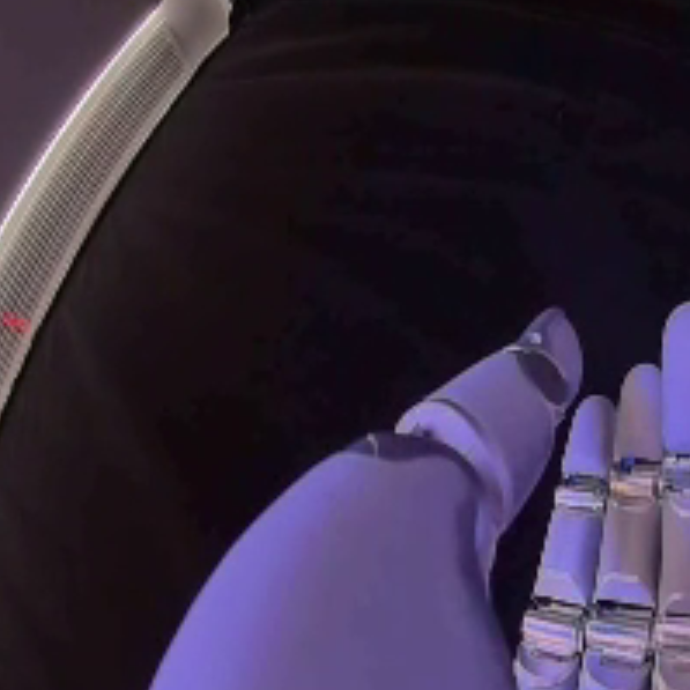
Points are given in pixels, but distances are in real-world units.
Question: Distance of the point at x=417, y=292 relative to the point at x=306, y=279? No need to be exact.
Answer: 22 cm

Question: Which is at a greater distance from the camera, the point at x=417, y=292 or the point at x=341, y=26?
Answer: the point at x=341, y=26

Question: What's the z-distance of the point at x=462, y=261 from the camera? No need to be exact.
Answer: 73 cm

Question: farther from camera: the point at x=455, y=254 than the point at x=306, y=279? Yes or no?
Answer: no

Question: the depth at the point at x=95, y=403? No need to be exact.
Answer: 103 cm

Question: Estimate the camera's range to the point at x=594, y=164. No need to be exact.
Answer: 72 cm

